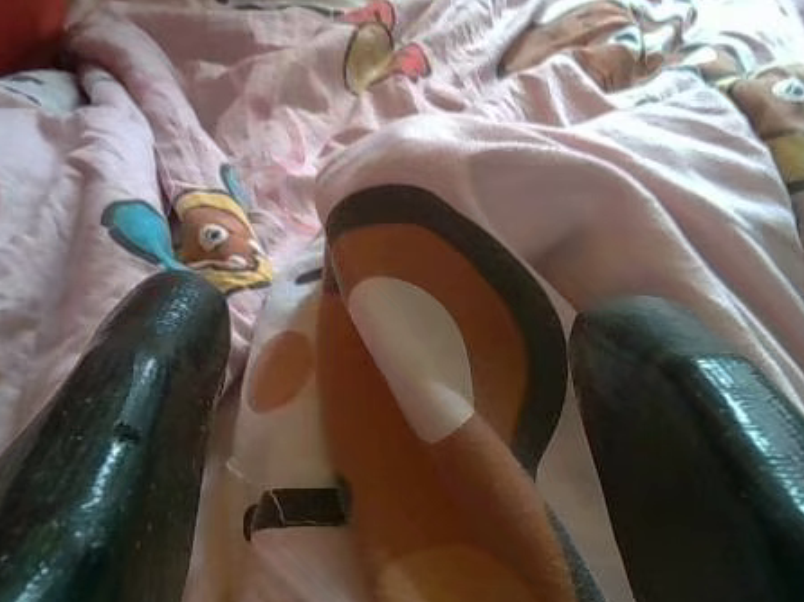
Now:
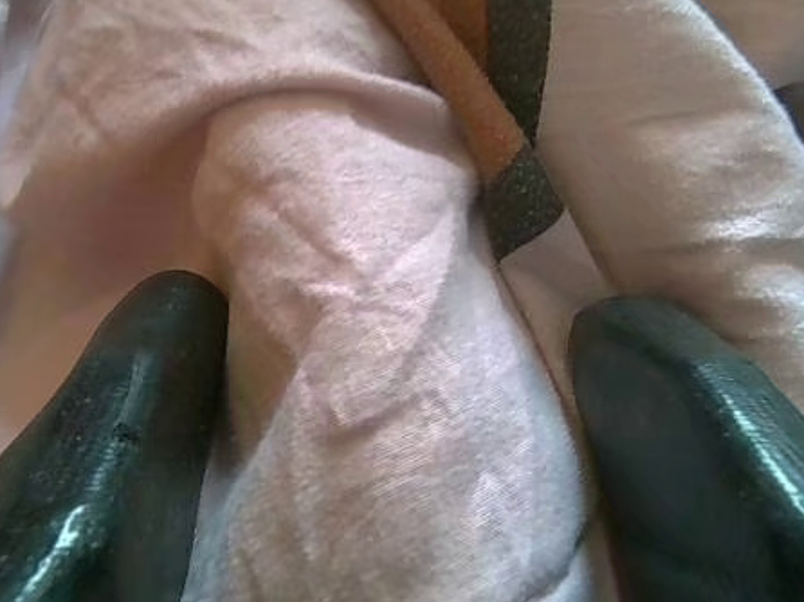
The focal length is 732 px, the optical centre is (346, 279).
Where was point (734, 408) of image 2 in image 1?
on the gripper
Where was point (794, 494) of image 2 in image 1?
on the gripper
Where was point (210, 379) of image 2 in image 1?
on the gripper
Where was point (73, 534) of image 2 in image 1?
on the gripper
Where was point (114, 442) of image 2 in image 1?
on the gripper
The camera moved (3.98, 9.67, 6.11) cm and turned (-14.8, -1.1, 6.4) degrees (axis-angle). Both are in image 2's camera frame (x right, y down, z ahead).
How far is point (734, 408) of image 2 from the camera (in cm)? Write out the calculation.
In image 1: it moves with the camera, so can't triangulate
Depth ≈ 6.7 cm
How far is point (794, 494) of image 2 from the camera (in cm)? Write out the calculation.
In image 1: it moves with the camera, so can't triangulate
Depth ≈ 5.8 cm
